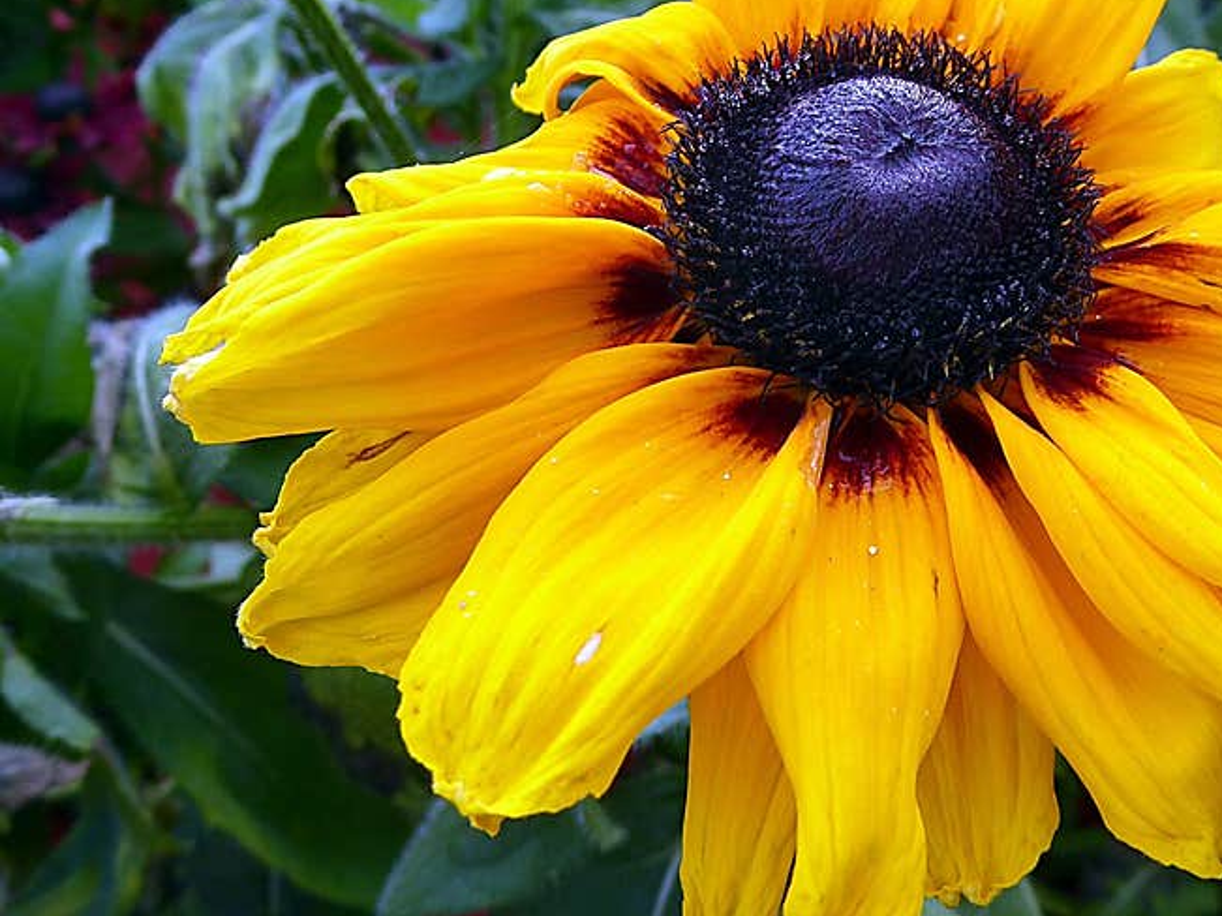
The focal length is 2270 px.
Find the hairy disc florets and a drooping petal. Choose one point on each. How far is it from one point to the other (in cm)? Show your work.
Hairy disc florets: pixel (879, 216), depth: about 15.3 cm
Drooping petal: pixel (862, 686), depth: about 14.3 cm
Offset in the image plane: about 3.0 cm
Depth offset = 15.3 - 14.3 = 1.0 cm
Straight-line distance = sqrt(offset in the image plane^2 + depth offset^2) = sqrt(3.0^2 + 1.0^2) = 3.2 cm
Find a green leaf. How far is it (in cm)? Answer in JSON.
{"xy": [231, 736], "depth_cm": 20.5}
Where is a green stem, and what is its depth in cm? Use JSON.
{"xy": [509, 4], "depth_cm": 21.2}
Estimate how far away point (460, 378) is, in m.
0.151
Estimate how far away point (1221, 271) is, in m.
0.157
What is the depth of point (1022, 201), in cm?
15.7
